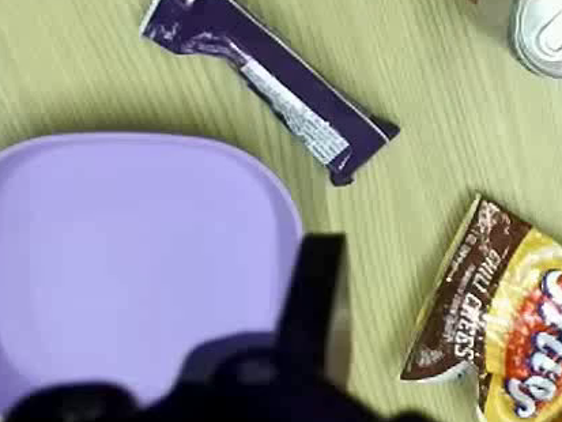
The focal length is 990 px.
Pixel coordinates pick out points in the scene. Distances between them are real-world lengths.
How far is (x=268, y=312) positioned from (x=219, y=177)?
8.8 centimetres

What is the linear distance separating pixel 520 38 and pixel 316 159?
0.532ft

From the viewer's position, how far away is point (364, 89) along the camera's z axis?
0.55 meters

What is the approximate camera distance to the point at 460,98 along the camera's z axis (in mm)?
552

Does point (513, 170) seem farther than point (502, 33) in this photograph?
Yes

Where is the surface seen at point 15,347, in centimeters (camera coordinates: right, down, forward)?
(-14.7, 7.6, 59.7)

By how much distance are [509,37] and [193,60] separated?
179 millimetres

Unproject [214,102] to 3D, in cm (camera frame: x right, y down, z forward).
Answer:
(-3.5, -5.9, 55.0)

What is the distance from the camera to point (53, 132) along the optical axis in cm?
55.4

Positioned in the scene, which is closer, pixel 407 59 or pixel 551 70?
pixel 551 70

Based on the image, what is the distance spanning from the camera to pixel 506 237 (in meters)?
0.56

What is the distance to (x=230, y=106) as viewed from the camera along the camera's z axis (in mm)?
551

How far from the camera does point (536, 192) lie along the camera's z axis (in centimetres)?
57.3

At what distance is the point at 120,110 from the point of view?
0.55m

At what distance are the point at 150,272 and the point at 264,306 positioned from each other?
6.8 cm

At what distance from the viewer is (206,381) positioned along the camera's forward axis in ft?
0.39

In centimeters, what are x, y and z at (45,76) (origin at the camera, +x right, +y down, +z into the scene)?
(-12.2, -7.1, 54.3)

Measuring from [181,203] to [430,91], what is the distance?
0.15 metres

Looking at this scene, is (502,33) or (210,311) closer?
(502,33)

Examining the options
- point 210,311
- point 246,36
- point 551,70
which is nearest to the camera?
point 551,70

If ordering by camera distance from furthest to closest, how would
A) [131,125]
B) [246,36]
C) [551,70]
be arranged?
[131,125]
[246,36]
[551,70]

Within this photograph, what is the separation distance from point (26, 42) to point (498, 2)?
0.25 metres

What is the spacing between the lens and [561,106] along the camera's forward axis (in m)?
0.56
